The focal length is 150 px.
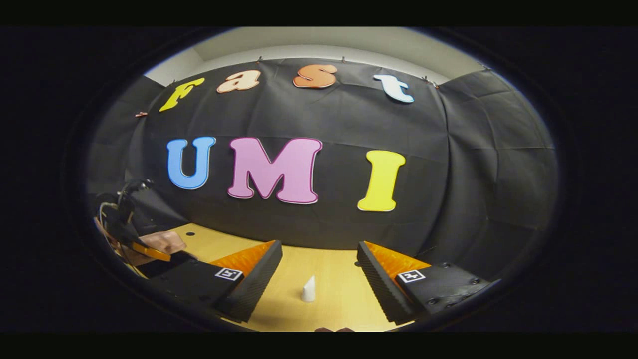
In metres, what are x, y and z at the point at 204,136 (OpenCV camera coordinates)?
(-0.577, -0.310, 0.519)

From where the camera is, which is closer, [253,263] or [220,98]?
[253,263]

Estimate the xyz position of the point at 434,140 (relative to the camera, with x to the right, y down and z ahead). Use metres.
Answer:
(0.586, -0.295, 0.533)

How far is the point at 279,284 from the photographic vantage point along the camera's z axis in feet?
1.341

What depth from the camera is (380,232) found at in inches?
25.53

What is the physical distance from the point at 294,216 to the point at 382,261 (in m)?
0.557

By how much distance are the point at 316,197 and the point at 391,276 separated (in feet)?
1.767

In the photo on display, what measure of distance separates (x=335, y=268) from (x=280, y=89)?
3.008 ft

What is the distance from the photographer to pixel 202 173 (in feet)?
1.850

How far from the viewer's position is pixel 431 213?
621 millimetres

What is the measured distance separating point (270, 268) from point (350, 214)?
0.550 metres

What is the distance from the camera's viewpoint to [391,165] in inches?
22.52

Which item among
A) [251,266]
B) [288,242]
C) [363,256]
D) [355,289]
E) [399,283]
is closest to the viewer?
[399,283]

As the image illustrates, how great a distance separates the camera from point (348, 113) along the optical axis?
53.0 centimetres

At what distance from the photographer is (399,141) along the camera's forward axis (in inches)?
21.58

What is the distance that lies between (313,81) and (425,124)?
0.590 meters

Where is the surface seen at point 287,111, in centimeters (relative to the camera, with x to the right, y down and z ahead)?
(-13.0, -37.3, 52.5)

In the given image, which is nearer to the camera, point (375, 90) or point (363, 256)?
point (363, 256)

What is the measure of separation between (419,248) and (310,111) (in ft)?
3.279

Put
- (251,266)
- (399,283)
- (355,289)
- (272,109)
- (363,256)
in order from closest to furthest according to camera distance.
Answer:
1. (399,283)
2. (251,266)
3. (363,256)
4. (355,289)
5. (272,109)

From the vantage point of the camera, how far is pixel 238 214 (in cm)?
63.5

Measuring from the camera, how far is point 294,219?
0.634 m

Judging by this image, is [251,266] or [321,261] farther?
[321,261]
